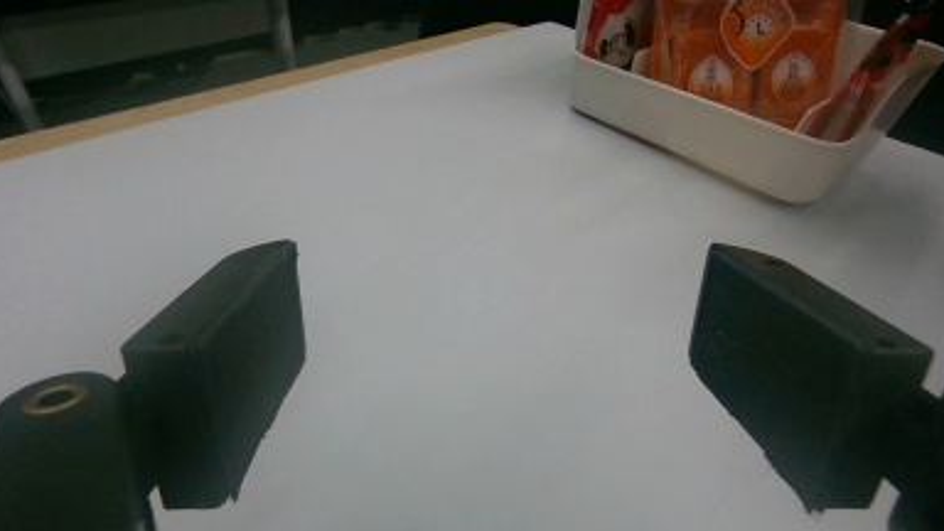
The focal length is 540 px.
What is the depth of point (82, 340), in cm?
24.2
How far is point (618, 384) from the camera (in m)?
0.249
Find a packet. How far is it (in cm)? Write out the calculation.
Pixel: (743, 52)
Edges: (652, 63), (832, 63)
Size in the image = 832 - 652 = 180 px
True size ≈ 13.5 cm
Depth = focal length × true size / size in the image = 540 × 13.5 / 180 = 40.5 cm
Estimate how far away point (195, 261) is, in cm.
28.8
